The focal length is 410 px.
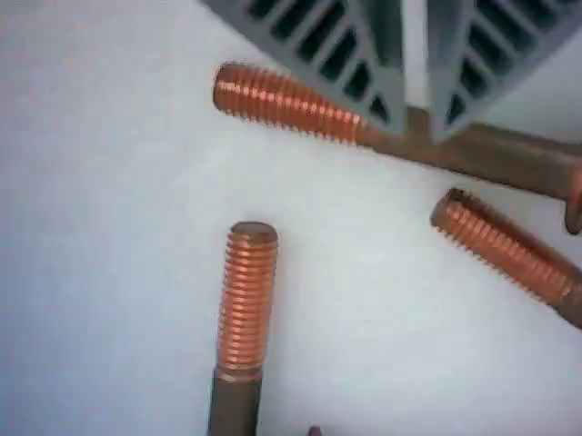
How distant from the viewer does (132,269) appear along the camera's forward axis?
0.174m

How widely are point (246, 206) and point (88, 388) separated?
3.75 inches

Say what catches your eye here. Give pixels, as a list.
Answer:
- bolt (292, 99)

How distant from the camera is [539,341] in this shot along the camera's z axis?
172 mm

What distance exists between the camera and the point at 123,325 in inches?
6.53

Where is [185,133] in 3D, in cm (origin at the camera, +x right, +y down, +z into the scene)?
(-5.0, -4.0, 19.5)

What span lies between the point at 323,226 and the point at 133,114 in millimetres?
105

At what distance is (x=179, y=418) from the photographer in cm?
15.6

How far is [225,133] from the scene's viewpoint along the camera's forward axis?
0.194m

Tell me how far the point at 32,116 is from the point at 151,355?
12.6cm

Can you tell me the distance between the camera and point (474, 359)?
6.63 inches

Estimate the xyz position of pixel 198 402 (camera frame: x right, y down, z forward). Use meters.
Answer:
(-0.035, 0.071, 0.158)

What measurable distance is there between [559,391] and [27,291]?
0.723ft

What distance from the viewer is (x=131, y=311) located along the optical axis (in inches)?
6.61

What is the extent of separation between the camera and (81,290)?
17.0cm
